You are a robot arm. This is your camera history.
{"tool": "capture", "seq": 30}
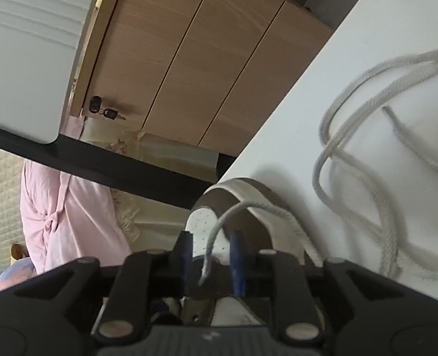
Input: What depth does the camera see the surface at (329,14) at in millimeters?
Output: 825 mm
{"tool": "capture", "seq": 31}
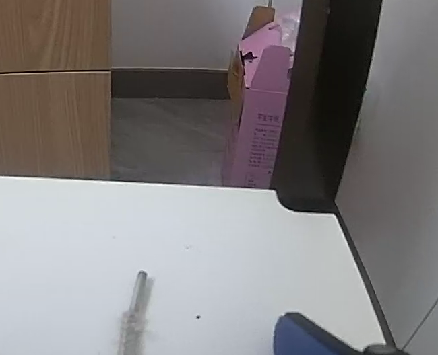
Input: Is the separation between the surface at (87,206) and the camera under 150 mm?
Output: no
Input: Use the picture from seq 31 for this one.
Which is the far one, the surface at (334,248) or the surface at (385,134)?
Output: the surface at (385,134)
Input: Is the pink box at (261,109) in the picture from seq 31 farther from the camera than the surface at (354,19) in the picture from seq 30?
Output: yes
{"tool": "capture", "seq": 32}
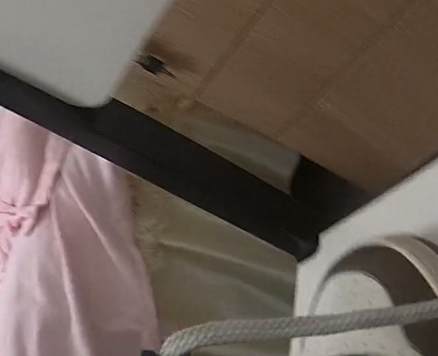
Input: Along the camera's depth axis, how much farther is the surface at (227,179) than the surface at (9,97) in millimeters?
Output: 54 mm
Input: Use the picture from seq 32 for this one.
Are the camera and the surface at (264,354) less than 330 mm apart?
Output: no
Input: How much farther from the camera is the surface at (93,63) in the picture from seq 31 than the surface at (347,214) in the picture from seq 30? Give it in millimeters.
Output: 378 mm
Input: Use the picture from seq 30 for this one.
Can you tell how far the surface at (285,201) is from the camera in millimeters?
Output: 234 mm
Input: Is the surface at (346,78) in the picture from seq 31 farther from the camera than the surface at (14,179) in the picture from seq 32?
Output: no
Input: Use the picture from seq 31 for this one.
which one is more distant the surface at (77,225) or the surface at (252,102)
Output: the surface at (252,102)
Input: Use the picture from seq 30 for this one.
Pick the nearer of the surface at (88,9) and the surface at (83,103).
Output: the surface at (88,9)
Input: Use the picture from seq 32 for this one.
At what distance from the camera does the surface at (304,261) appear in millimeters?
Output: 363 mm
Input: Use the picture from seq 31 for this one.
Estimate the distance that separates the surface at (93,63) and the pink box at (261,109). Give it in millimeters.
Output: 229 mm
